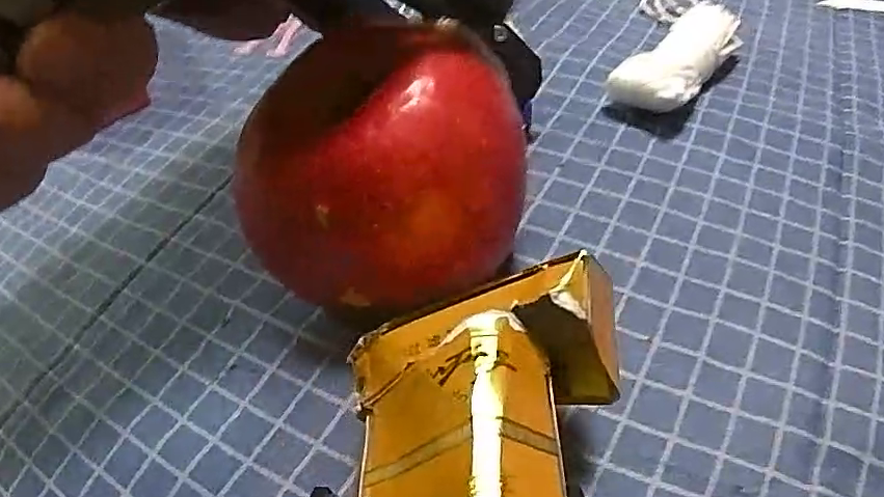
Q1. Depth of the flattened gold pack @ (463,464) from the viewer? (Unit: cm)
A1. 9.4 centimetres

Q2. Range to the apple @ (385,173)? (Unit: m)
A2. 0.134 metres

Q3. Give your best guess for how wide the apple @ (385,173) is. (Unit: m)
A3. 0.071 metres

